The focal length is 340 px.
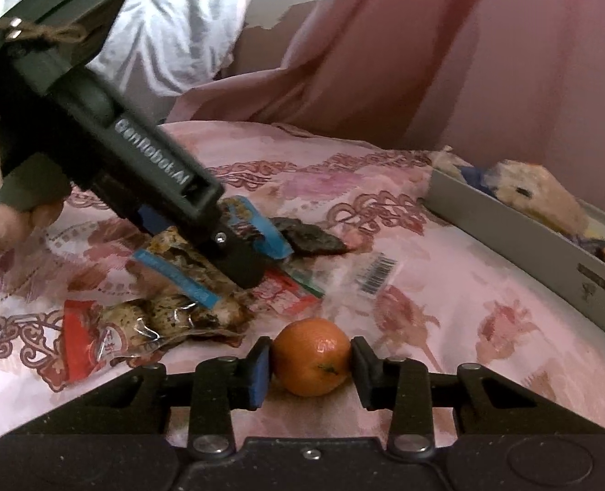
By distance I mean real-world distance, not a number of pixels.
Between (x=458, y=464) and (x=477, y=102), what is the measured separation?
51.1 centimetres

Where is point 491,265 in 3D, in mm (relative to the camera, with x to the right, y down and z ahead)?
(120, 12, 194)

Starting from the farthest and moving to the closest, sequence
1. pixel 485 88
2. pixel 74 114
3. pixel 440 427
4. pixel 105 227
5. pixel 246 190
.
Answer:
pixel 485 88
pixel 246 190
pixel 105 227
pixel 440 427
pixel 74 114

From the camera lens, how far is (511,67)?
0.37 meters

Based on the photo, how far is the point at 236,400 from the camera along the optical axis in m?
0.09

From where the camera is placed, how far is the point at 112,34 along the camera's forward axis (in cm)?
39.1

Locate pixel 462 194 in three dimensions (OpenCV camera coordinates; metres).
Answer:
(0.125, -0.041, 0.245)

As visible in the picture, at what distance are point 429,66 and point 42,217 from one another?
1.855 feet

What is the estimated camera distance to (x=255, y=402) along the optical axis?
0.09 m

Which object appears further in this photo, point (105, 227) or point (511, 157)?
point (511, 157)

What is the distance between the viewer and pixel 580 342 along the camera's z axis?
5.17 inches

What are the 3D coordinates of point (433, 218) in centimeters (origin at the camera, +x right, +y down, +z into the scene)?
(10.5, -2.2, 26.1)

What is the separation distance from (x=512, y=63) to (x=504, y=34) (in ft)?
0.15

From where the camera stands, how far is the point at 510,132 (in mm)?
424

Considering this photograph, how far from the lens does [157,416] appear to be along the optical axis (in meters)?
0.06

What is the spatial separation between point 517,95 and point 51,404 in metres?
0.59

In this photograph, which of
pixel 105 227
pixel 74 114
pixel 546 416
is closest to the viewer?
pixel 546 416

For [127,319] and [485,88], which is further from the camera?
[485,88]

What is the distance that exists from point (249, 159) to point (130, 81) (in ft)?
0.84

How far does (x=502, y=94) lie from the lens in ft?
1.31

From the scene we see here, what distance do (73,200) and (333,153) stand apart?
32.0cm

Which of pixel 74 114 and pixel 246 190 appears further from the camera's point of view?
pixel 246 190

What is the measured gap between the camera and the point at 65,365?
126 millimetres
